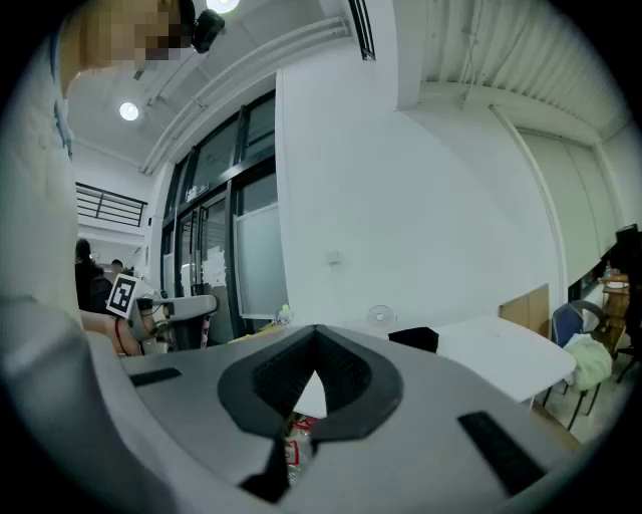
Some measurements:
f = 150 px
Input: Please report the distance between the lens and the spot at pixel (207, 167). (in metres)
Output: 2.45
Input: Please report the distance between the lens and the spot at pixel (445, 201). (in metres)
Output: 0.80
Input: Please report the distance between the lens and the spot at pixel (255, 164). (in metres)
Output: 1.74
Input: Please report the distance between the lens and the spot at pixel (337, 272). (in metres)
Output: 1.00
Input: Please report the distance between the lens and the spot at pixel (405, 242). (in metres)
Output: 0.88
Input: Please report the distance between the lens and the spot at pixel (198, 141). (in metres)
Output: 2.81
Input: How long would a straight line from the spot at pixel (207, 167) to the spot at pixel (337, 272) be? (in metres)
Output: 3.39
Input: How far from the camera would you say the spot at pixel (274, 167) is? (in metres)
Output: 1.76
